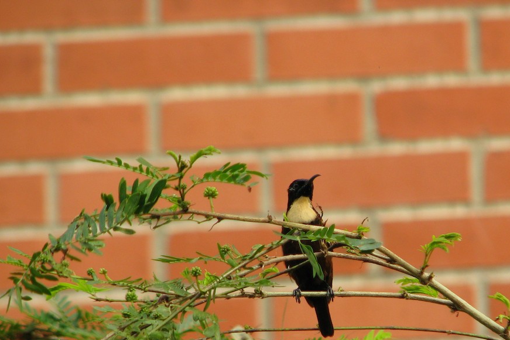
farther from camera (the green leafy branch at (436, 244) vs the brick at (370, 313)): The brick.
